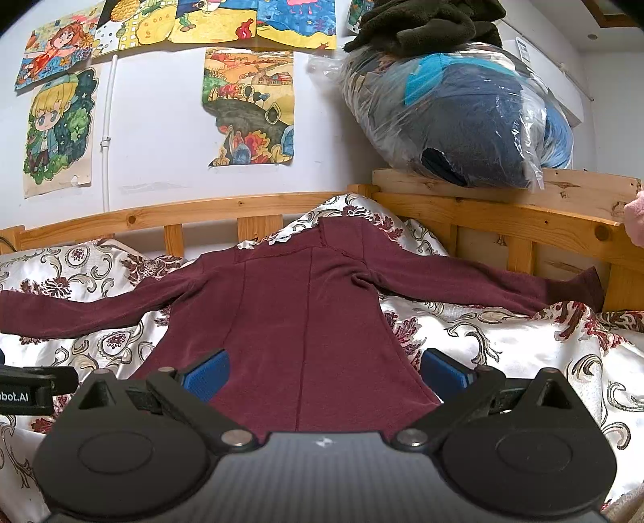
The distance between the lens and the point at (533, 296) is three hundred fifty-six millimetres.
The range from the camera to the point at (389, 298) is four hundred sixty-four millimetres.
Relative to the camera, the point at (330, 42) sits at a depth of seven hundred sixteen millimetres.
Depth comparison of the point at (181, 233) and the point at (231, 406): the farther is the point at (181, 233).
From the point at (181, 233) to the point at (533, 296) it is seven hundred forty-nine millimetres.
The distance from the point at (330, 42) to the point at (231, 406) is nine hundred eighty-one millimetres.
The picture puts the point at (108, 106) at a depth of five hundred fifty-one millimetres.
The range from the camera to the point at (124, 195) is six hundred forty-four millimetres.
